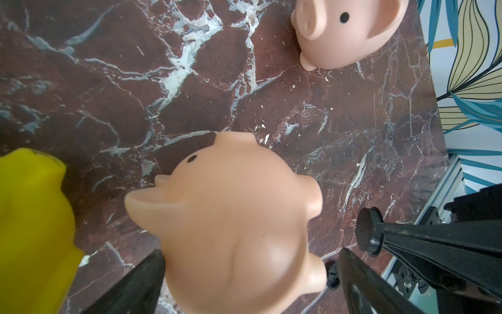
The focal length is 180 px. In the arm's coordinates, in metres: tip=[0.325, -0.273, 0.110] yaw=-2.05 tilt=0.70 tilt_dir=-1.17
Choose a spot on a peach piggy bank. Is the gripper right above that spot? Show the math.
Peach piggy bank: at (227, 213)
Going straight down, the gripper lands at: (250, 255)
Offset right in the image: about -0.015 m
Offset up in the image: about 0.024 m
Image right, in the arm's axes = (cos(yaw), sin(yaw)) = (cos(-2.05), sin(-2.05)) = (-0.461, -0.887)
Image up, in the arm's axes = (-sin(yaw), cos(yaw)) = (0.887, -0.461)
Move = offset right * image right + offset up * image up = -0.015 * (-0.461, -0.887) + 0.024 * (0.887, -0.461) = (0.028, 0.002) m
Goal = tip + move = (0.325, -0.273) + (0.028, 0.002) = (0.353, -0.271) m
Distance to move = sqrt(0.028^2 + 0.002^2) = 0.028 m
Lined up (within 0.02 m)? 0.028 >= 0.02, so no
